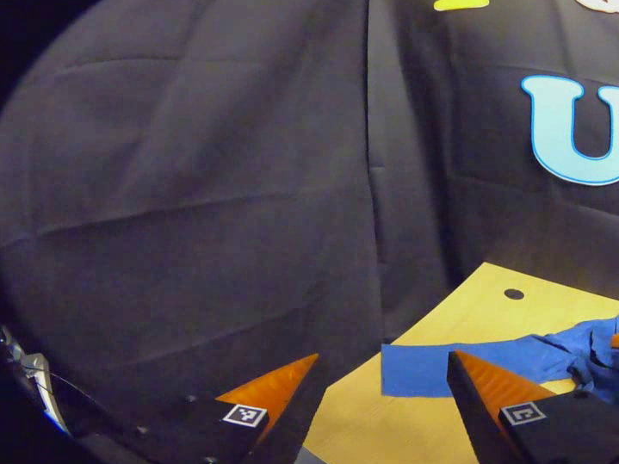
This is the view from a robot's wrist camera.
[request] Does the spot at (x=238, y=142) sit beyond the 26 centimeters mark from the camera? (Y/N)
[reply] Y
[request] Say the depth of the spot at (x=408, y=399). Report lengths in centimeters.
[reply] approximately 33.4 centimeters
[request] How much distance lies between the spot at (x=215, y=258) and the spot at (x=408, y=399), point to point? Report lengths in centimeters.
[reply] approximately 53.1 centimeters
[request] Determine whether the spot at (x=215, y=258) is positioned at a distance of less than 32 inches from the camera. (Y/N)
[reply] Y
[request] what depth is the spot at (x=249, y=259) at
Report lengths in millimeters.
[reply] approximately 689 millimeters
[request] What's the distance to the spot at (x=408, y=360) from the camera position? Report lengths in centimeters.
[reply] approximately 41.9 centimeters
